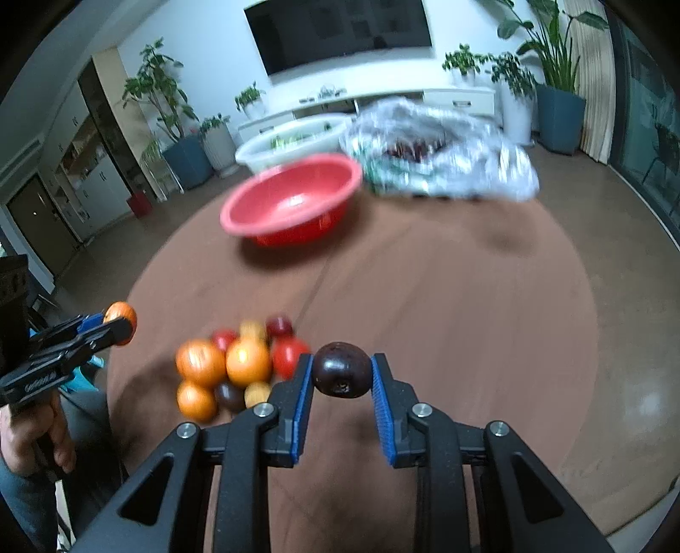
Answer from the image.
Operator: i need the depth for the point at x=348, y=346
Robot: Approx. 11.6 cm
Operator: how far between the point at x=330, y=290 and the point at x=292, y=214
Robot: Approx. 17.4 cm
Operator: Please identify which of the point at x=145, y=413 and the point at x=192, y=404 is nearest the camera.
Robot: The point at x=192, y=404
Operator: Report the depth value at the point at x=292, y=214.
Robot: Approx. 37.1 cm
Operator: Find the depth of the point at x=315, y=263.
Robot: Approx. 28.9 cm
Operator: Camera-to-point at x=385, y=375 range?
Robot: Approx. 9.8 cm
